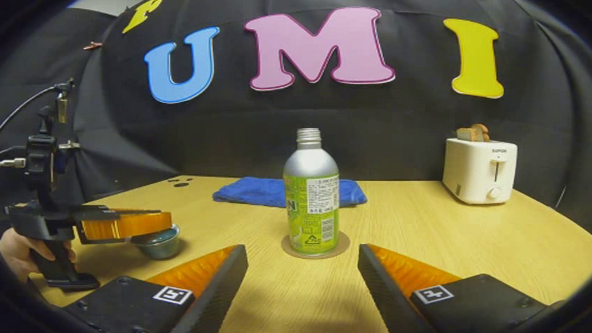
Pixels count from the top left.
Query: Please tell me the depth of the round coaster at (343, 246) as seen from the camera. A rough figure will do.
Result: 0.28 meters
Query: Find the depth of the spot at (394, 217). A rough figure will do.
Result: 0.36 meters
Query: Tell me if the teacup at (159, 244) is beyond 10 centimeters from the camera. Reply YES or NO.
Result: YES
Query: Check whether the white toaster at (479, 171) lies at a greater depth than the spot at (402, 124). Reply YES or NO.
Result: NO
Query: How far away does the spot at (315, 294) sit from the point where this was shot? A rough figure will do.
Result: 0.19 meters
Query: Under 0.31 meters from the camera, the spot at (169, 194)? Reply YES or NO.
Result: NO
